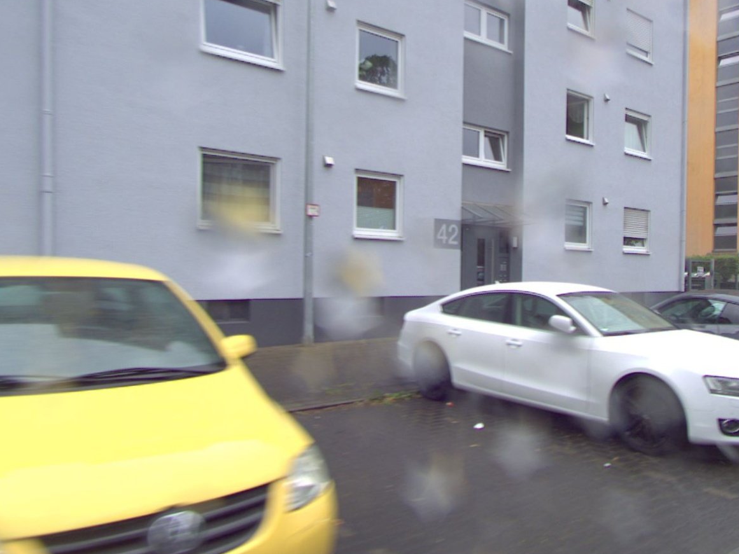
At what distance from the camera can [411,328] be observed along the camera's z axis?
26.0 ft

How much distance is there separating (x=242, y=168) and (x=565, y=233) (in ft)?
28.6

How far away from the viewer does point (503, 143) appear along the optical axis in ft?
49.6

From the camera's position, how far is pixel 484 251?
579 inches

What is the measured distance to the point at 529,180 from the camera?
15.0m

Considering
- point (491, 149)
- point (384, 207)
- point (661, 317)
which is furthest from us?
point (491, 149)

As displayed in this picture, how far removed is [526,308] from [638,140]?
45.8ft

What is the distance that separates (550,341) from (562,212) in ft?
34.0

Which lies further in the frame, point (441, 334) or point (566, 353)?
point (441, 334)

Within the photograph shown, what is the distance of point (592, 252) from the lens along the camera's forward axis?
54.2 ft

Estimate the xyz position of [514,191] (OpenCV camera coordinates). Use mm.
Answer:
(3508, -1982, 15056)

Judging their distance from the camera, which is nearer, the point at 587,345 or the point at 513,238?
the point at 587,345

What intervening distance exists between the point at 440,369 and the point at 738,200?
121ft

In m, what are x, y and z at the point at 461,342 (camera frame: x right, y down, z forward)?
(1.05, 0.72, 7.15)

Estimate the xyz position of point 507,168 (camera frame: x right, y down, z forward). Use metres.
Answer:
(3.31, -2.50, 14.91)

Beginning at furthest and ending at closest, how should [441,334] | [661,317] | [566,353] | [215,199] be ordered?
1. [215,199]
2. [441,334]
3. [661,317]
4. [566,353]

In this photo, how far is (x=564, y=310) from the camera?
20.2 ft

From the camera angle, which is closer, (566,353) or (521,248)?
(566,353)

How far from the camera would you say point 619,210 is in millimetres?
17272

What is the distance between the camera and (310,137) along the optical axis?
10921 mm

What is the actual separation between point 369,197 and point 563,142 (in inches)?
203

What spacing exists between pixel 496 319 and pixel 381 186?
336 inches

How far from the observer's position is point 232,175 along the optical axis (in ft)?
35.1
